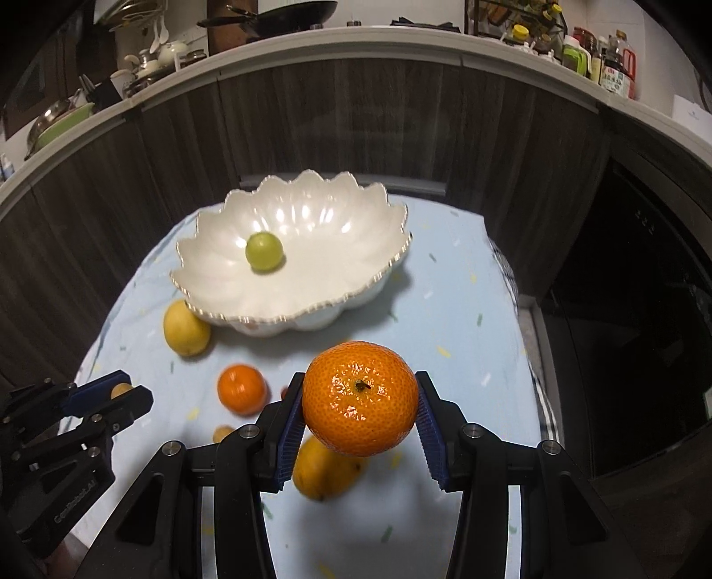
### I'm wondering whether the glossy mandarin at pixel (360, 397) is less wide than 7 centimetres. Return JSON.
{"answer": true}

